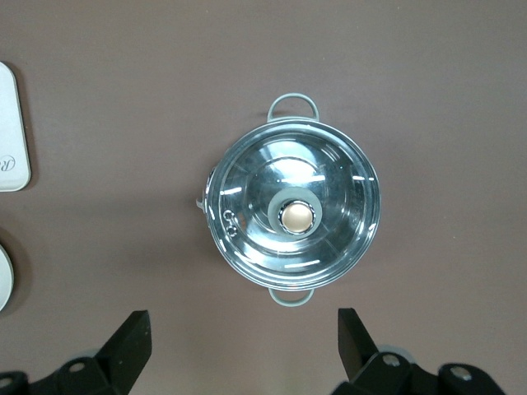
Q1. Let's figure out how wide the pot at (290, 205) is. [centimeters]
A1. around 24.1 cm

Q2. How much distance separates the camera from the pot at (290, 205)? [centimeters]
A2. around 39.2 cm

